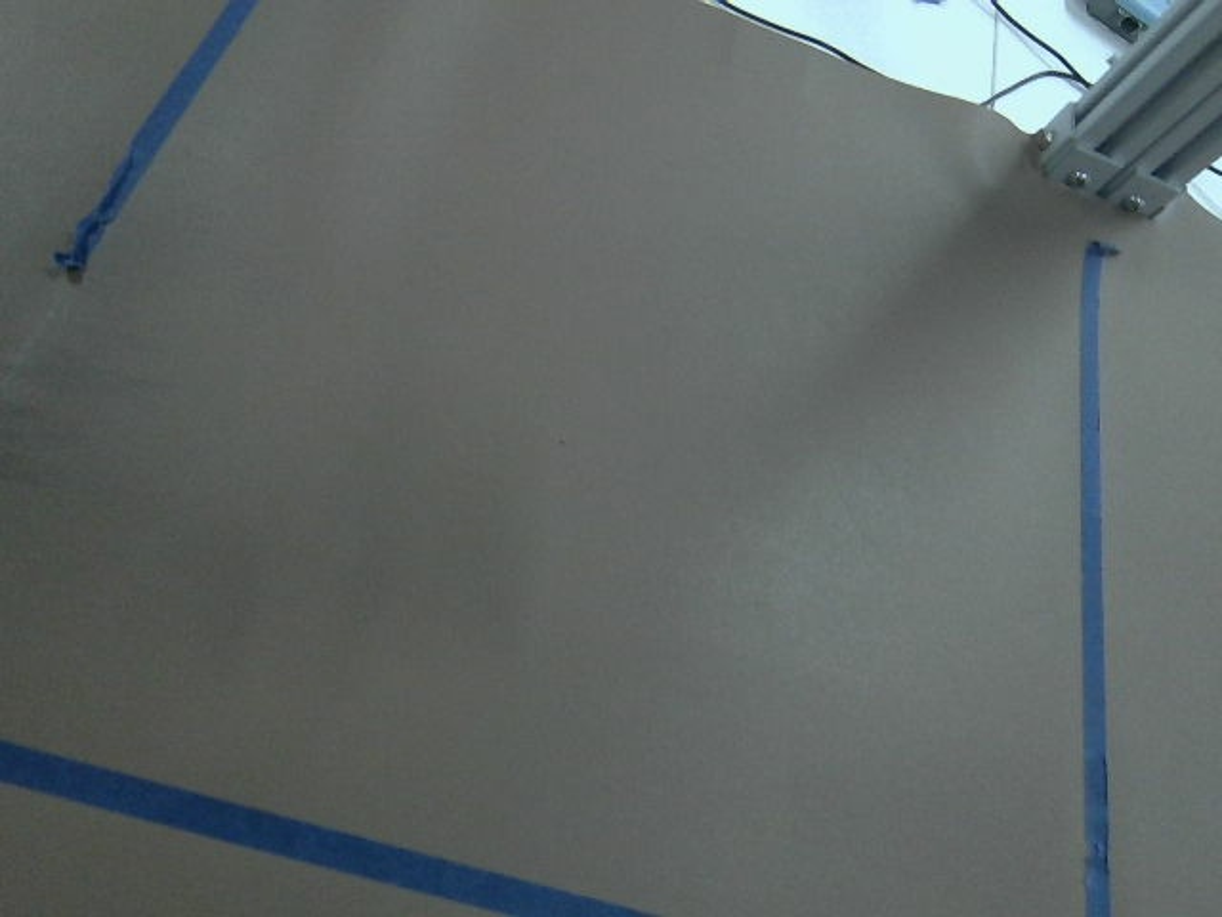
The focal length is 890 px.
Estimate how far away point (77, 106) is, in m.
0.323
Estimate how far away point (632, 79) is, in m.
0.401
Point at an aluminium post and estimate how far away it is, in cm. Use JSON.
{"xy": [1125, 127], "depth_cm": 40.8}
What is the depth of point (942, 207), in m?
0.420
